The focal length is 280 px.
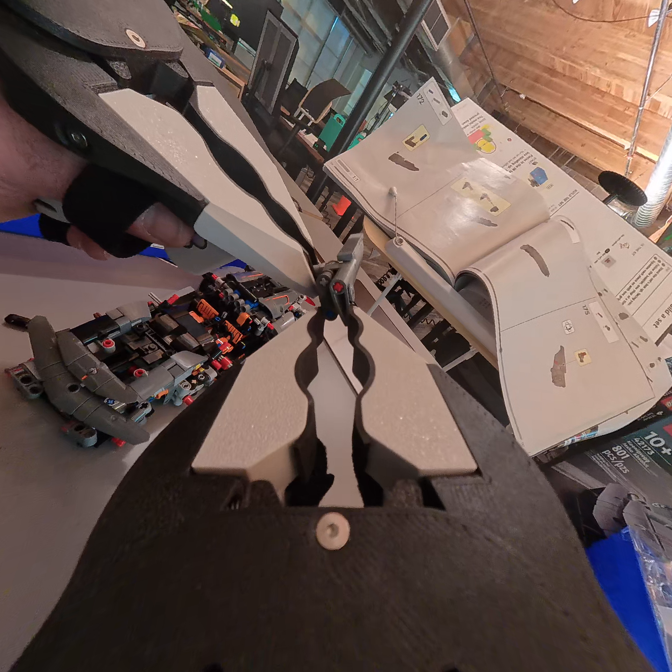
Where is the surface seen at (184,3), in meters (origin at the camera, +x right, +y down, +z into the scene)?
(-2.148, -4.732, 4.011)

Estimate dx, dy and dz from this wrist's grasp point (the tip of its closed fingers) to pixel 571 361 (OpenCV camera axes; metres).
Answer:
(0.278, 0.045, 0.180)

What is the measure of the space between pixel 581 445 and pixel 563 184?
387 mm

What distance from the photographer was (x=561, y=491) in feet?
1.388

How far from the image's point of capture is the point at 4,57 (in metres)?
0.074

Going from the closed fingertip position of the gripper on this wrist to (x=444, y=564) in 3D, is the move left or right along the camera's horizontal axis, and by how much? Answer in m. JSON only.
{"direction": "right", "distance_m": 0.017}

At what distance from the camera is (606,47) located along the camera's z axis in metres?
3.266

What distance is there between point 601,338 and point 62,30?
19.41 inches

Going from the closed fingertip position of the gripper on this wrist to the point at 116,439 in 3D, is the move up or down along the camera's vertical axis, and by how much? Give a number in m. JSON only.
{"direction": "down", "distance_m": 0.087}

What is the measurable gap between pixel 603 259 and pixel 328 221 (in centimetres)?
233.2

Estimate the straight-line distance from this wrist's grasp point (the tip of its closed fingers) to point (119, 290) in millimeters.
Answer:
257

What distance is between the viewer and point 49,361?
0.183 m

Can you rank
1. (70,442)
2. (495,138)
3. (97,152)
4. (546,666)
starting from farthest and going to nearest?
1. (495,138)
2. (70,442)
3. (97,152)
4. (546,666)

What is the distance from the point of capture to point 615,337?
0.349 metres

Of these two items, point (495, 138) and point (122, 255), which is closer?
point (122, 255)

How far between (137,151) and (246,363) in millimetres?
76

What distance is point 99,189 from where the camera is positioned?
0.102 meters

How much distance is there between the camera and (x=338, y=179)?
388mm

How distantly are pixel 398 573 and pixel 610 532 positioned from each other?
0.557 meters

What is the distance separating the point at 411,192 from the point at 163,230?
0.358 meters

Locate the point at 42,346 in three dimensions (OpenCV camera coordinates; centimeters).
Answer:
(-19.3, 0.7, 18.5)

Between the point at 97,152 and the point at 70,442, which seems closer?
the point at 97,152

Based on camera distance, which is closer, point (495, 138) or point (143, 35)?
point (143, 35)

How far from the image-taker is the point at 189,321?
25.4 cm

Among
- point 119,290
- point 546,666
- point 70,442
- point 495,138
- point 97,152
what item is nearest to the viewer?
point 546,666

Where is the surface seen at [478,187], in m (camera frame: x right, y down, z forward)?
(0.197, -0.205, 0.389)

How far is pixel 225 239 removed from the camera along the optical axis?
115 mm
